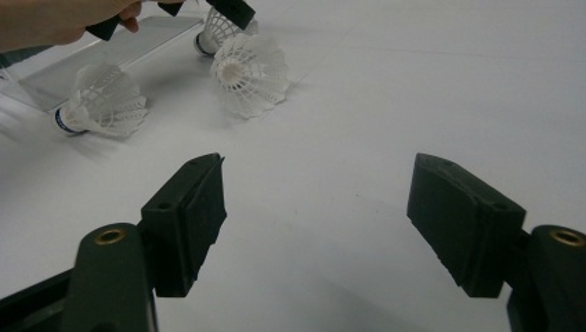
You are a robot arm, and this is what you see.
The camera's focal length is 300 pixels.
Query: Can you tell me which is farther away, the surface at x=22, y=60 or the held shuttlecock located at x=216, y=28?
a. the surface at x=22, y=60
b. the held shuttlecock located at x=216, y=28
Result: a
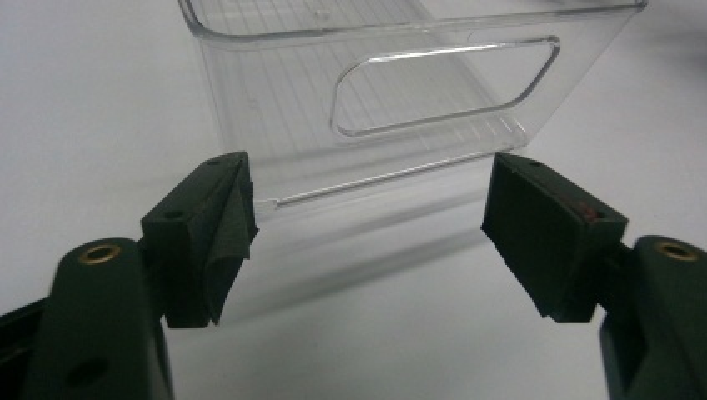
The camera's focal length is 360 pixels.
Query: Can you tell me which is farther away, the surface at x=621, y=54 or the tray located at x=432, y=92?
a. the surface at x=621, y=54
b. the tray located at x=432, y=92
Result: a
